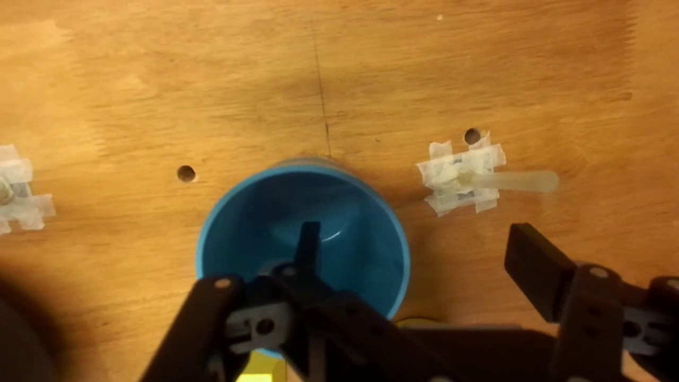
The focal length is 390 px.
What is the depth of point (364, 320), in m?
0.089
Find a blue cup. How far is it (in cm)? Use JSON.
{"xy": [305, 191], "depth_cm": 21.5}
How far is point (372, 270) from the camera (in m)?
0.175
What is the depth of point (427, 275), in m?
0.238
